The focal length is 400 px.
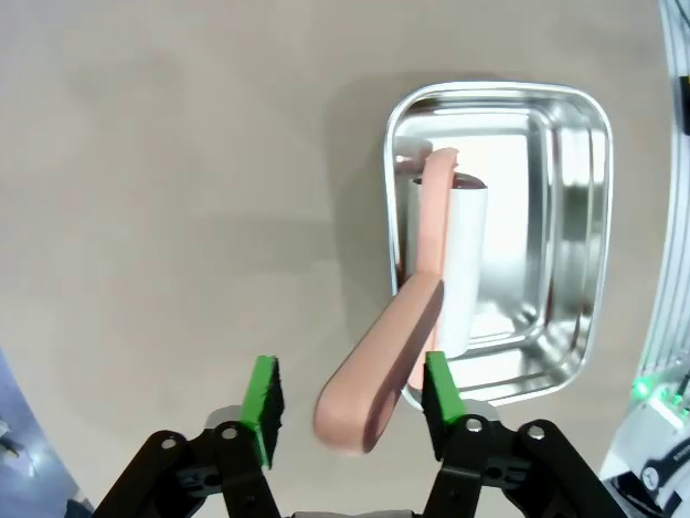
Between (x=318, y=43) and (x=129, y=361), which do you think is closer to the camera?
(x=318, y=43)

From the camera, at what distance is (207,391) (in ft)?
0.924

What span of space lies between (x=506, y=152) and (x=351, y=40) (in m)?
0.116

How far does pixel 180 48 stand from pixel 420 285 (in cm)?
19.3

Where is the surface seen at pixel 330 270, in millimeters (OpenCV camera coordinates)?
(-9, 7, 254)

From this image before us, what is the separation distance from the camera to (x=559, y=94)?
17.3 cm

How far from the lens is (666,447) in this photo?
1.305 feet

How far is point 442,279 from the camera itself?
18.8cm

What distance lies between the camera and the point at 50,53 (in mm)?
193

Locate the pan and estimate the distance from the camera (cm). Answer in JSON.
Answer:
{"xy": [568, 215], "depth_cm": 22.8}

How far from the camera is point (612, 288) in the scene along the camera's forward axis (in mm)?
269

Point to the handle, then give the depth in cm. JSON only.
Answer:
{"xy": [391, 348], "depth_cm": 13.1}

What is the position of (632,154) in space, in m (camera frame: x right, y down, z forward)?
(0.210, -0.078, 0.234)

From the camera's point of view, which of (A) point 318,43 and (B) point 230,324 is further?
(B) point 230,324

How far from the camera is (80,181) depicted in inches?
8.84

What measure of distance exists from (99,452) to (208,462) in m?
0.321

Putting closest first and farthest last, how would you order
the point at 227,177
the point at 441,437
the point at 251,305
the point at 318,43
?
the point at 441,437
the point at 318,43
the point at 227,177
the point at 251,305

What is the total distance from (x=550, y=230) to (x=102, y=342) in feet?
1.101

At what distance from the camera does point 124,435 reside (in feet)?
0.974
